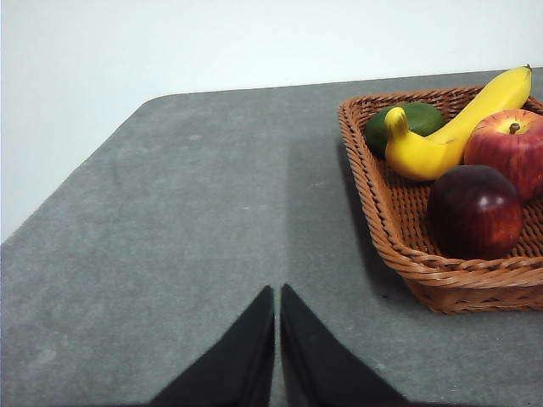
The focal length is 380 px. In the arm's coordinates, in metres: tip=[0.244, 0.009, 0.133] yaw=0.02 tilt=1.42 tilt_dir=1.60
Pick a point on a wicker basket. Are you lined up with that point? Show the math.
Wicker basket: at (453, 286)
Spot straight below the gripper: below the image
Error right in the image ≈ 0.085 m
Error up in the image ≈ 0.062 m
Image right, in the arm's axes = (cos(yaw), sin(yaw)) = (cos(0.02), sin(0.02)) = (1.000, 0.020)
Image up, in the arm's axes = (-sin(yaw), cos(yaw)) = (-0.020, 1.000)
Move = error right · image right + error up · image up = 0.085 · (1.000, 0.020) + 0.062 · (-0.020, 1.000) = (0.084, 0.064) m
New position = tip + move = (0.244, 0.009) + (0.084, 0.064) = (0.328, 0.073) m
Length of the move = √(0.084² + 0.064²) = 0.106 m
Lined up (within 0.02 m)? 0.106 ≥ 0.02, so no
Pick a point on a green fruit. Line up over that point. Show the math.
Green fruit: at (425, 119)
Spot straight below the gripper: below the image
Error right in the image ≈ 0.143 m
Error up in the image ≈ 0.283 m
Image right, in the arm's axes = (cos(yaw), sin(yaw)) = (cos(0.02), sin(0.02)) = (1.000, 0.020)
Image up, in the arm's axes = (-sin(yaw), cos(yaw)) = (-0.020, 1.000)
Move = error right · image right + error up · image up = 0.143 · (1.000, 0.020) + 0.283 · (-0.020, 1.000) = (0.137, 0.286) m
New position = tip + move = (0.244, 0.009) + (0.137, 0.286) = (0.381, 0.295) m
Length of the move = √(0.137² + 0.286²) = 0.317 m
Lined up already (within 0.02 m)? 0.317 ≥ 0.02, so no
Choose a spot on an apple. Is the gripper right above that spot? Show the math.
Apple: at (473, 208)
Spot straight below the gripper: below the image
Error right in the image ≈ 0.120 m
Error up in the image ≈ 0.124 m
Image right, in the arm's axes = (cos(yaw), sin(yaw)) = (cos(0.02), sin(0.02)) = (1.000, 0.020)
Image up, in the arm's axes = (-sin(yaw), cos(yaw)) = (-0.020, 1.000)
Move = error right · image right + error up · image up = 0.120 · (1.000, 0.020) + 0.124 · (-0.020, 1.000) = (0.118, 0.126) m
New position = tip + move = (0.244, 0.009) + (0.118, 0.126) = (0.362, 0.135) m
Length of the move = √(0.118² + 0.126²) = 0.173 m
Lined up (within 0.02 m)? 0.173 ≥ 0.02, so no
